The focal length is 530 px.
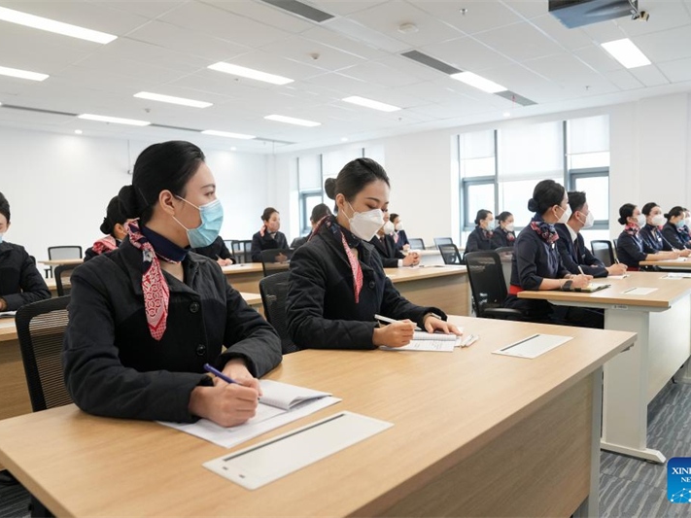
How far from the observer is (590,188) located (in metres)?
9.12

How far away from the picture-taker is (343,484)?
77 centimetres

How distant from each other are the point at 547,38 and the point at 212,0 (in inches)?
131

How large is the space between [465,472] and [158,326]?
80cm

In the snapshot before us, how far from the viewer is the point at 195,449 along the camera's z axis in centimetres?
91

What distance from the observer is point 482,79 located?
271 inches

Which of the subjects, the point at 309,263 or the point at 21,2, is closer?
the point at 309,263

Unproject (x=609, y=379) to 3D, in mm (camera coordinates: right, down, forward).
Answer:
(1351, 616, 2733)

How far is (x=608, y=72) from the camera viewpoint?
668 cm

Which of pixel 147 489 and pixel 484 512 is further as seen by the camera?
pixel 484 512

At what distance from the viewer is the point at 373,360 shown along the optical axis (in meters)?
1.54

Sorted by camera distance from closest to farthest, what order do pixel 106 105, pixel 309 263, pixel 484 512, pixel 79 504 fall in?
pixel 79 504 → pixel 484 512 → pixel 309 263 → pixel 106 105

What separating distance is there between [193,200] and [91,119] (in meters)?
8.36

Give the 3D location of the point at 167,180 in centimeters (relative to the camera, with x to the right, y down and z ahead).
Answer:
(-45, -20, 133)

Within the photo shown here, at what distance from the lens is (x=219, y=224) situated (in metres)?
1.43

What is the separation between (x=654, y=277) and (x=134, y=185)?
3.65 m

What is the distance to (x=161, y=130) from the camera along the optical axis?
31.8ft

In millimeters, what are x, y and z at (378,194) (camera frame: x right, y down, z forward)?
(122, -238, 1971)

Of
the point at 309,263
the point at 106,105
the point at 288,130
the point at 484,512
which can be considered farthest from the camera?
the point at 288,130

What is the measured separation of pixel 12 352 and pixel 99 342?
4.79 ft

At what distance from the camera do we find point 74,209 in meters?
9.85

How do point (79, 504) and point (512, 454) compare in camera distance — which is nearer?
point (79, 504)

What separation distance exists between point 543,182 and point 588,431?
201 centimetres
